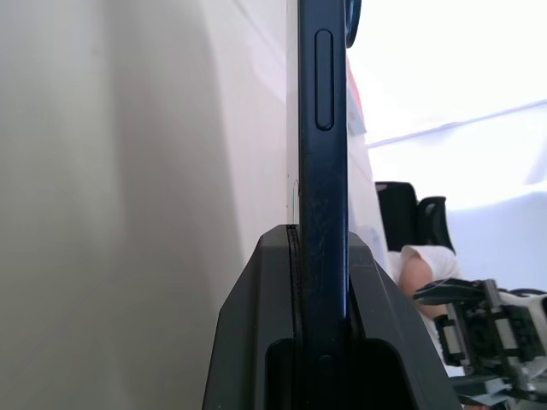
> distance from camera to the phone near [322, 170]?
6.4 cm
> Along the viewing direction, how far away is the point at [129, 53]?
14.3 cm
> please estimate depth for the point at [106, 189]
12.0 cm
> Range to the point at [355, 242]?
8.0 cm
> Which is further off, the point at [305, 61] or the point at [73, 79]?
The point at [73, 79]
